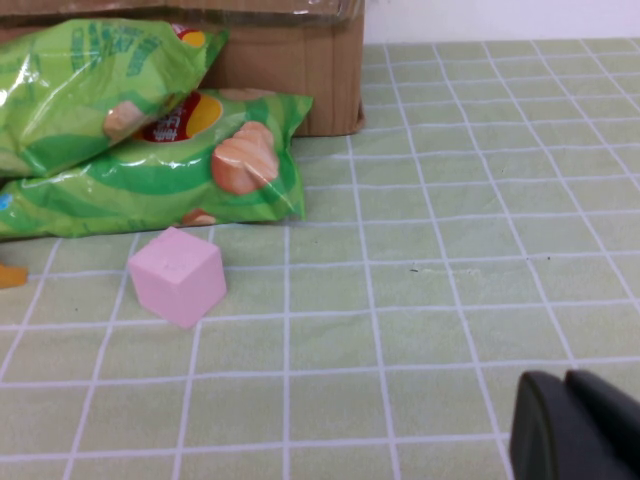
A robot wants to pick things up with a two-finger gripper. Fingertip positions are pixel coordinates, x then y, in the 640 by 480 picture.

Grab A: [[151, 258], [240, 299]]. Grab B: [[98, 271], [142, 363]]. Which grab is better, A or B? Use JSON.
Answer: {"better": "A", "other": "slips"}

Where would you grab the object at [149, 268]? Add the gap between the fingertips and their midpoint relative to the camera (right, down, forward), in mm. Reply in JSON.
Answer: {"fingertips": [[133, 335], [234, 254]], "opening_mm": 78, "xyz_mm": [-74, 22, 343]}

